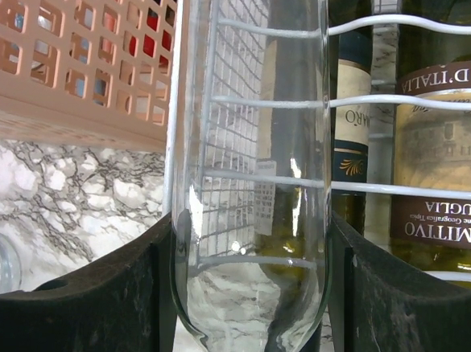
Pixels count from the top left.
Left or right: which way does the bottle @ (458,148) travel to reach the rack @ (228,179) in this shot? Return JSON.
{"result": "left"}
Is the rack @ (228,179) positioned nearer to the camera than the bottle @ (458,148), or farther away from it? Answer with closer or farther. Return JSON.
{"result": "closer"}
